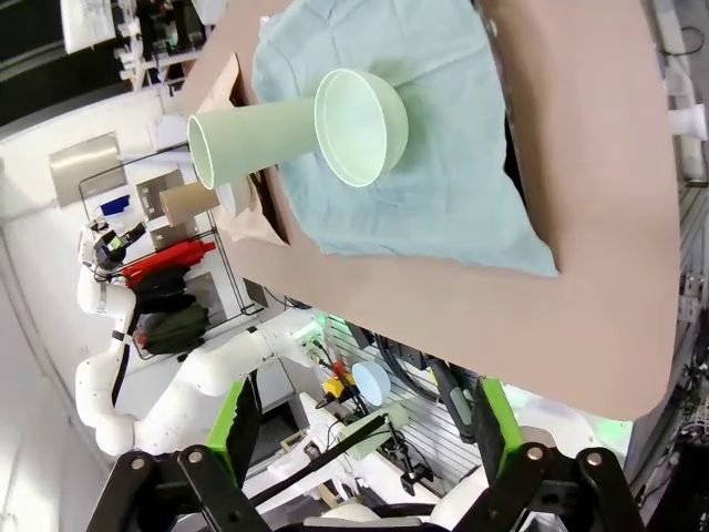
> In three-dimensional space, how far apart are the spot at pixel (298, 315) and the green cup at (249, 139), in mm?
800 millimeters
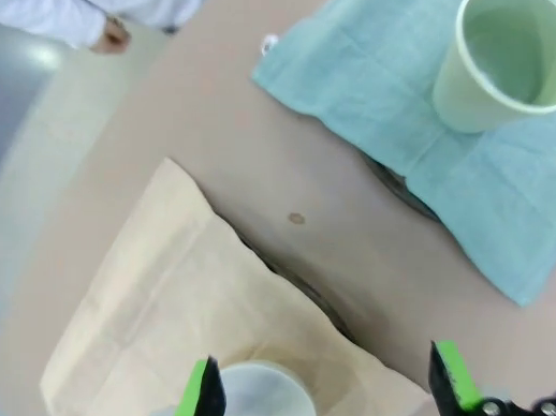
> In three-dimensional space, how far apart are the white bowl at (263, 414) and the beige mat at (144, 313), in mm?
169 millimeters
